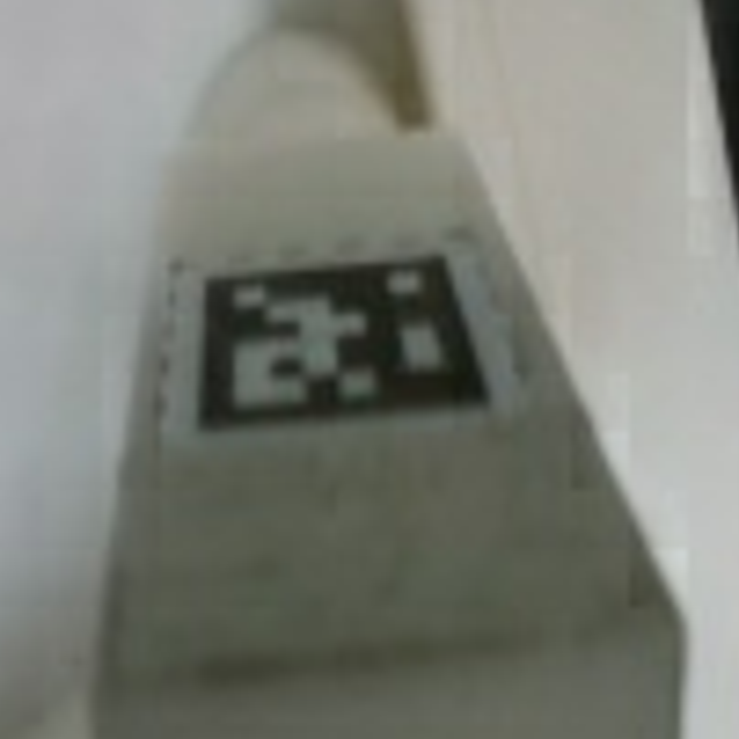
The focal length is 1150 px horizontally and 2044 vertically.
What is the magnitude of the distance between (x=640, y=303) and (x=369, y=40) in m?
0.04

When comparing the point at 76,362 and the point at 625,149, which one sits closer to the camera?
the point at 625,149

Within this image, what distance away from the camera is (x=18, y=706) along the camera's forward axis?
0.512 feet

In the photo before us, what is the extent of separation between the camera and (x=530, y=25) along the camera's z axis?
12.1 cm

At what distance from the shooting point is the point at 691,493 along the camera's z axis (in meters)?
0.13

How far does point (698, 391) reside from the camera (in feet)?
0.42

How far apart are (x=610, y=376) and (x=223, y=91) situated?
0.05 m

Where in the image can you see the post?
[354, 713]

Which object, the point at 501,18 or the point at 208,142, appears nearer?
the point at 501,18

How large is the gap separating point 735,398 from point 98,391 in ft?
0.26

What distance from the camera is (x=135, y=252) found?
14.8cm

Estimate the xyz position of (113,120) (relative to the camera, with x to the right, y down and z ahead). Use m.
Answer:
(-0.032, -0.018, 0.145)

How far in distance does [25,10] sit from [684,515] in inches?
3.36

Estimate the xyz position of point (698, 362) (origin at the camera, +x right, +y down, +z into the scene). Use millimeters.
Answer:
(36, 0, 129)

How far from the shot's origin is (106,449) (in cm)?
15.1

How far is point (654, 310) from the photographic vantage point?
127 millimetres

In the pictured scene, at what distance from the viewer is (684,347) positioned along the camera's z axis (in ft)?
0.42
